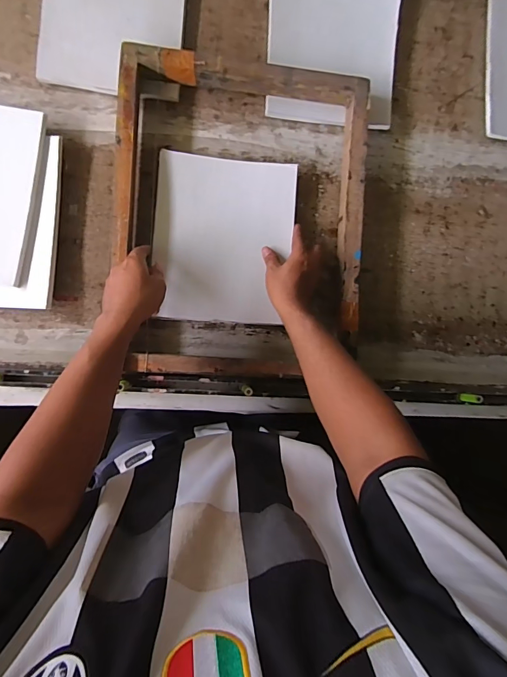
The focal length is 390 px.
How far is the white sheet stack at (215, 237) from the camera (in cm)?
65.1
